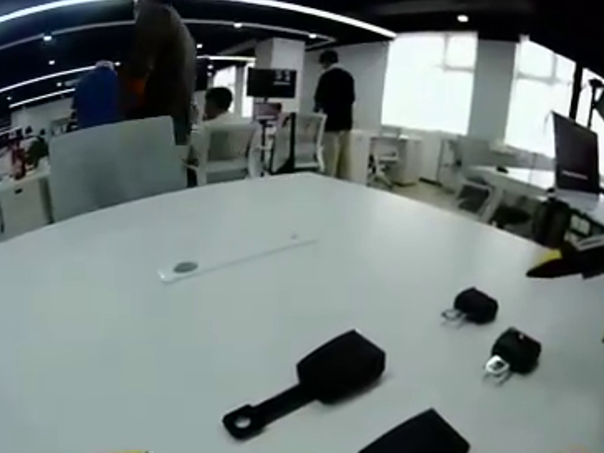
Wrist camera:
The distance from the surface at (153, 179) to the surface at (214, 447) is 1.1 m.
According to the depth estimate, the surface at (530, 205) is 2.3 m from the camera.
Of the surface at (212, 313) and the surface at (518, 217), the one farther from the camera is the surface at (518, 217).
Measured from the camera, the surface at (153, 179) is 1.1 m away.
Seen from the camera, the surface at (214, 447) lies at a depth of 0.2 m.
